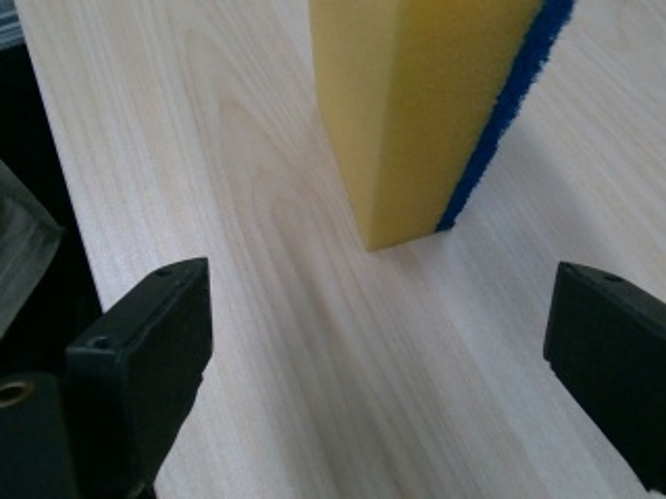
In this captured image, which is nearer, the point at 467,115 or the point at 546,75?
the point at 467,115

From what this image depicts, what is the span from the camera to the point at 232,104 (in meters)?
0.19

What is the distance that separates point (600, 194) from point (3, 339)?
11.02 inches

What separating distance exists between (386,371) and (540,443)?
0.05m

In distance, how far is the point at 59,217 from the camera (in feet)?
0.96

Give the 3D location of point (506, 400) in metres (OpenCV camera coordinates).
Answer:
(0.056, 0.049, 0.145)

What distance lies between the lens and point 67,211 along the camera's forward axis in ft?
0.97

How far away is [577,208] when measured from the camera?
0.549ft

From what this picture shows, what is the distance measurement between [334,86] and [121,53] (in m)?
0.11

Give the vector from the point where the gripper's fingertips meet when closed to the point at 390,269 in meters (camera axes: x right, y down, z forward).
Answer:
(0.011, 0.001, 0.049)

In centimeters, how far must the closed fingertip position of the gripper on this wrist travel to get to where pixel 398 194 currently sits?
2.8

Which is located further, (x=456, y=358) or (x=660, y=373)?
(x=456, y=358)

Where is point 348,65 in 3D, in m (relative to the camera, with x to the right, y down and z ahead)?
(0.004, -0.046, 0.113)

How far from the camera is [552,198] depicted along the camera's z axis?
169mm

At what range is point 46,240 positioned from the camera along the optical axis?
272 mm

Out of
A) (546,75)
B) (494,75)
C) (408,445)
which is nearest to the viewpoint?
(494,75)

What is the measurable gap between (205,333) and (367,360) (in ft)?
0.24

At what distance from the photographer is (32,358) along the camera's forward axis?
0.23m

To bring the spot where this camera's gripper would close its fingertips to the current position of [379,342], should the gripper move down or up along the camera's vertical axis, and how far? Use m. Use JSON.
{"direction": "down", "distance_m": 0.025}

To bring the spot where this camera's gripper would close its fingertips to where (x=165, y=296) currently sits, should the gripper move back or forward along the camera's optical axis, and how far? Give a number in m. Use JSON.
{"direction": "back", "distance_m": 0.034}

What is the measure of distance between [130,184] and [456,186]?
12.2cm

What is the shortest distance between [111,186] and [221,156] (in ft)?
0.14

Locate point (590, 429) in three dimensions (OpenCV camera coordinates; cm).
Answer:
(8.1, 5.7, 14.2)

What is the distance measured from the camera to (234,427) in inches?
5.66

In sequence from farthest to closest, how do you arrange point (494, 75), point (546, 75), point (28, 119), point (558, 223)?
point (28, 119) > point (546, 75) > point (558, 223) > point (494, 75)

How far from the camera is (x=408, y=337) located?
0.15 metres
